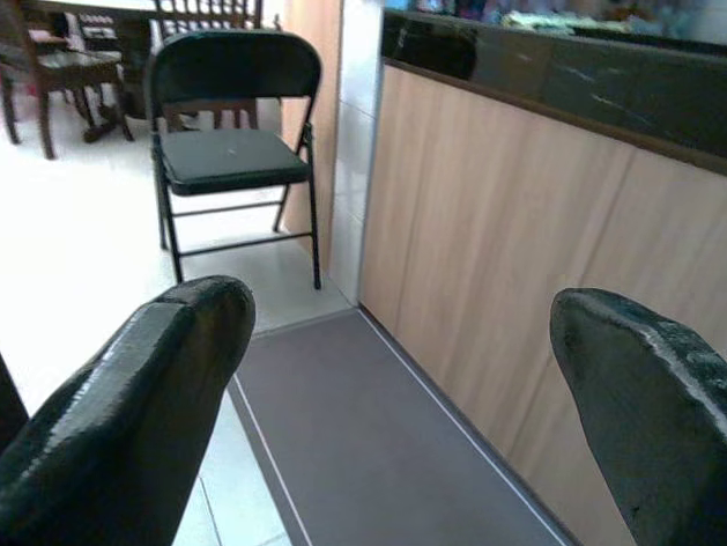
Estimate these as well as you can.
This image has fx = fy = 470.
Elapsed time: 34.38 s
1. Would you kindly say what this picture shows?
It shows an indoor room seen from between two dark gripper fingers, with a folding chair, a grey floor mat and a wood-panelled counter.
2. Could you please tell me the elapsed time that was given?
34.38 s
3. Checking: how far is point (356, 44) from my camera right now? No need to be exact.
1.17 m.
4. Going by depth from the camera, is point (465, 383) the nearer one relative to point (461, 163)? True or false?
False.
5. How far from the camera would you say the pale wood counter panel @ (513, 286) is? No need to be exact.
0.91 m.
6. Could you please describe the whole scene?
A black folding chair stands on a pale tiled floor, just beyond a long grey mat with light border lines. To the right is a counter with pale wood panels and a dark, glossy top edge, while dark wooden dining furniture is visible in the background at the upper left. Two dark gripper fingers reach in from the lower left and right sides.
